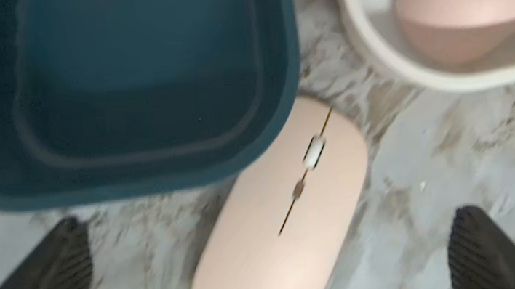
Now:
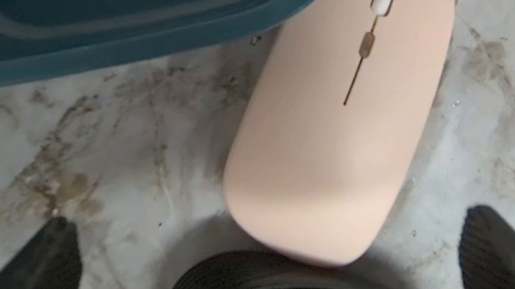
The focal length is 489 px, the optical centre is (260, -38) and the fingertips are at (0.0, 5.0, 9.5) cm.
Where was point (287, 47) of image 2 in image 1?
[243, 186]
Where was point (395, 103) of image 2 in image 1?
[316, 236]
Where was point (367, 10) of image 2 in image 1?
[301, 163]
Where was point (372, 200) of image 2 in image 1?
out of view
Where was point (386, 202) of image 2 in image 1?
out of view
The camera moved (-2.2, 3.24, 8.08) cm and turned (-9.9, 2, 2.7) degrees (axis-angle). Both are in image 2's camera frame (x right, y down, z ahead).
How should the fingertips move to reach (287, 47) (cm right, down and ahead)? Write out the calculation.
Same point in image 1: (243, 186)
Lens distortion: small
Without the rotation = (243, 186) rotated by (9.9, -2, -2.7) degrees = (235, 92)
Shift in x = 235 - 287 = -52 px
Pixels from centre = 235 - 260 = -25 px
Depth = (focal length * move right - pixels from centre * move ahead) / shift = (489 * (-2.2) - (-25) * 8.08) / (-52) = (-1075.8 - (-202)) / (-52) = -873.8 / (-52) = 16.8 cm
Right of the camera = (x - centre x) * depth / focal length = (287 - 260) * 16.8 / 489 = 0.9 cm
Down from the camera = (y - centre y) * depth / focal length = (47 - (-38)) * 16.8 / 489 = 2.9 cm
Offset = (right, down, depth) - fingertips = (0.9, 2.9, 16.8) - (0.0, 5.0, 9.5) = (0.9, -2.1, 7.3) cm
Between the fingers? no
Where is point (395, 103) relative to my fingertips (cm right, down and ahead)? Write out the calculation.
Same point in image 1: (316, 236)
Lens distortion: small
Without the rotation = (316, 236) rotated by (9.9, -2, -2.7) degrees = (305, 131)
Shift in x = 305 - 395 = -90 px
Pixels from centre = 305 - 260 = 45 px
Depth = (focal length * move right - pixels from centre * move ahead) / shift = (489 * (-2.2) - 45 * 8.08) / (-90) = (-1075.8 - 363.6) / (-90) = -1439.4 / (-90) = 16.0 cm
Right of the camera ~ 4.4 cm
Down from the camera ~ 4.3 cm
Offset = (right, down, depth) - fingertips = (4.4, 4.3, 16.0) - (0.0, 5.0, 9.5) = (4.4, -0.7, 6.5) cm
Between the fingers? no
